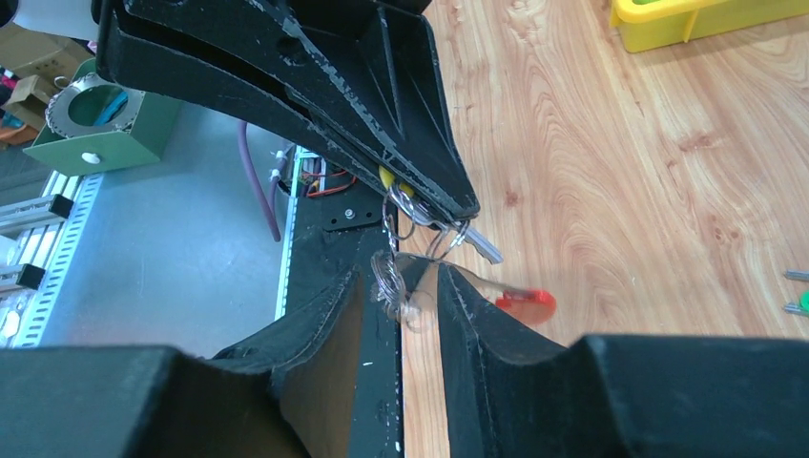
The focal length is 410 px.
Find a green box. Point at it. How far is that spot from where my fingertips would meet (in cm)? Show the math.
Where the fingertips would meet: pixel (383, 276), depth ≈ 14.9 cm
Green box: pixel (130, 148), depth ≈ 56.5 cm
Ahead = object depth - fingertip depth = 56.5 - 14.9 = 41.6 cm
Right of the fingertips ≈ -37.0 cm
Down from the fingertips ≈ -12.7 cm
Distance = √(ahead² + right² + down²) = √(41.6² + (-37.0)² + (-12.7)²) = 57.1 cm
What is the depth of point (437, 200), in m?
0.146
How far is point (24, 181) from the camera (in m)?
2.363
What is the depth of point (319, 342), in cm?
8.1
